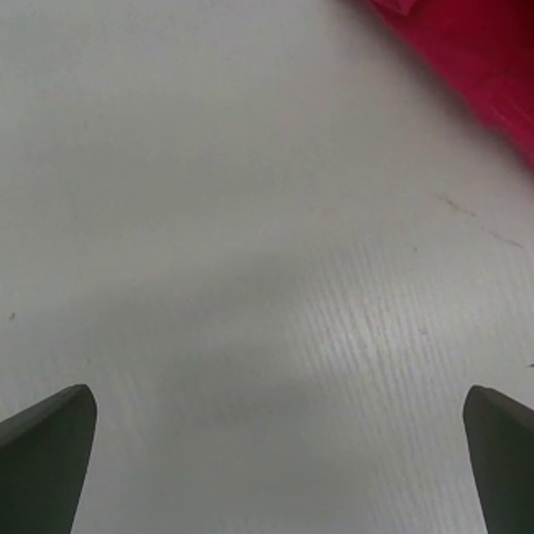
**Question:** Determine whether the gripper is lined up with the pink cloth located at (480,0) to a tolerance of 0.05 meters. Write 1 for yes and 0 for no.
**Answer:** 0

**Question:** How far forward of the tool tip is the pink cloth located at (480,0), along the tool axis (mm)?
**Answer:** 177 millimeters

